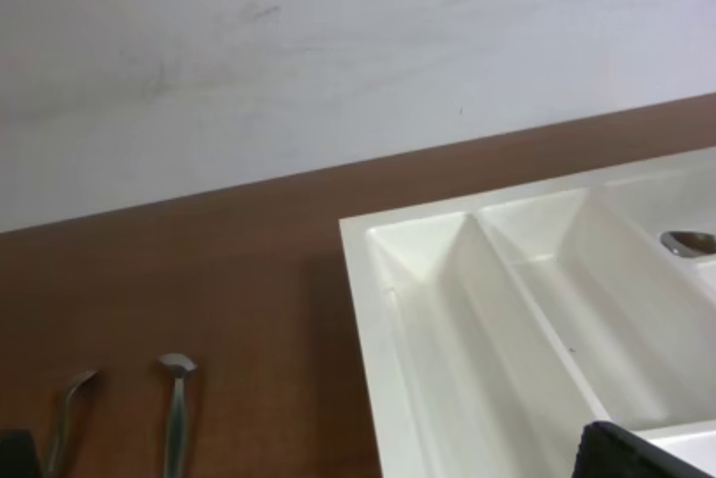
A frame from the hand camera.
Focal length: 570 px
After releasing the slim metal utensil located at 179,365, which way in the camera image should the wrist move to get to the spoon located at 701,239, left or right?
right

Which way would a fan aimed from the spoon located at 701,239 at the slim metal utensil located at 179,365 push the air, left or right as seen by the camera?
left

